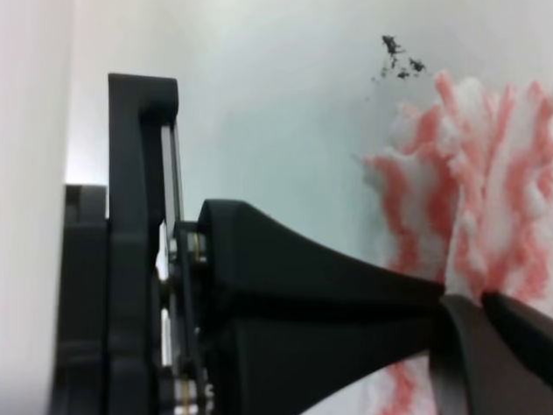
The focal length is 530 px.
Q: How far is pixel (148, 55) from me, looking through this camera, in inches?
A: I'd say 8.0 in.
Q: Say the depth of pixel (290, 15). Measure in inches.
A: That's 7.0 in.
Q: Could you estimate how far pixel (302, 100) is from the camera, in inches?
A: Roughly 7.0 in from the viewpoint.
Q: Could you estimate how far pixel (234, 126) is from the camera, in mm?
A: Pixel (234, 126) sits about 190 mm away.
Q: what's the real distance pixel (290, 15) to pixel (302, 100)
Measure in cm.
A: They're about 2.8 cm apart.
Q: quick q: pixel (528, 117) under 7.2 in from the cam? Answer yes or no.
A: Yes
